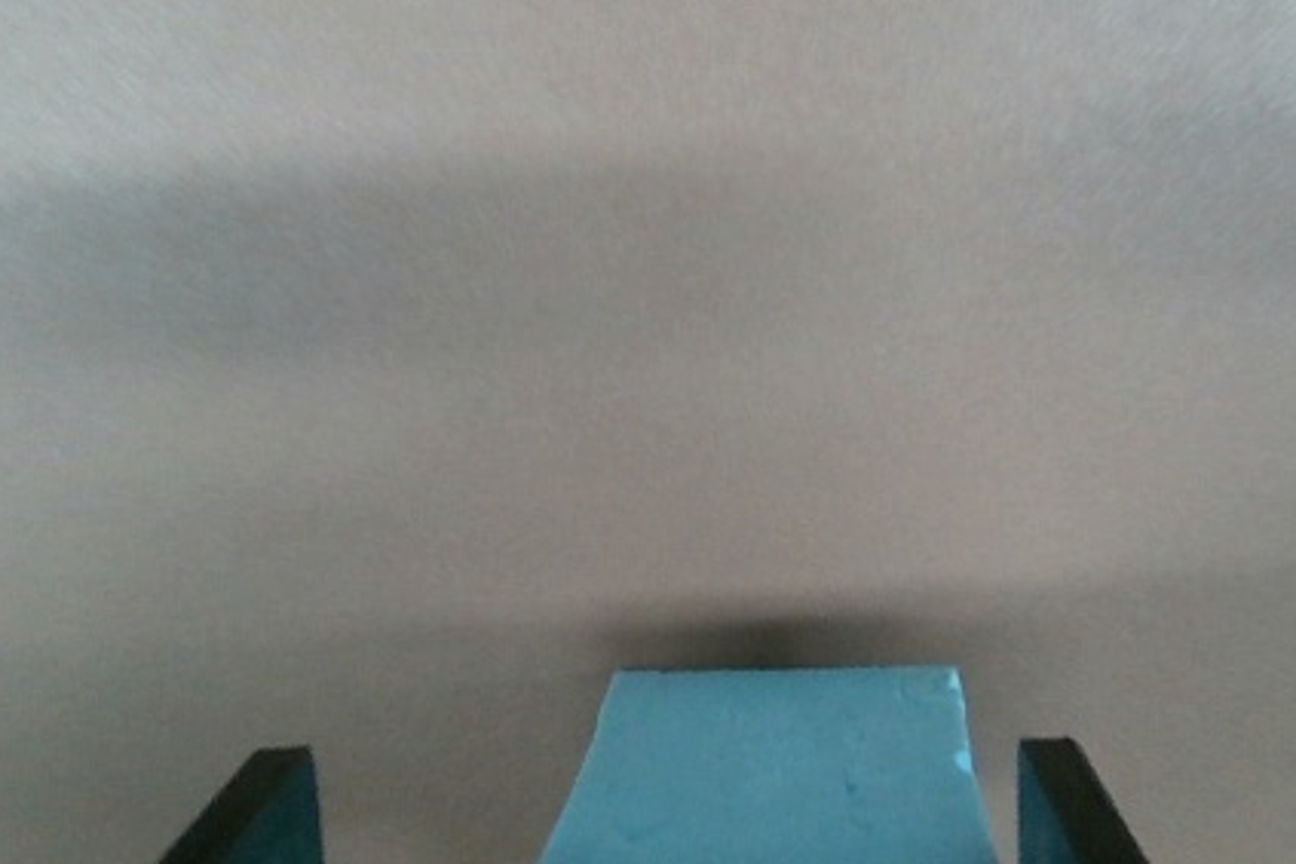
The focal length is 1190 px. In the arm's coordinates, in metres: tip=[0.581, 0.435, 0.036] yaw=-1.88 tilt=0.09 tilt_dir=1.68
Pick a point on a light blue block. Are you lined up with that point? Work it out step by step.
Light blue block: pixel (773, 856)
Where the gripper would land: (673, 758)
Gap right in the image ≈ 0.016 m
Gap up in the image ≈ 0.000 m
Image right, in the arm's axes = (cos(yaw), sin(yaw)) = (cos(-1.88), sin(-1.88)) = (-0.304, -0.953)
Image up, in the arm's axes = (-sin(yaw), cos(yaw)) = (0.953, -0.304)
Move = gap right × image right + gap up × image up = 0.016 × (-0.304, -0.953) + 0.000 × (0.953, -0.304) = (-0.005, -0.015) m
New position = tip + move = (0.581, 0.435) + (-0.005, -0.015) = (0.576, 0.420) m
Distance to move = √((-0.005)² + (-0.015)²) = 0.016 m
Lined up (within 0.02 m)? 0.016 < 0.02, so yes
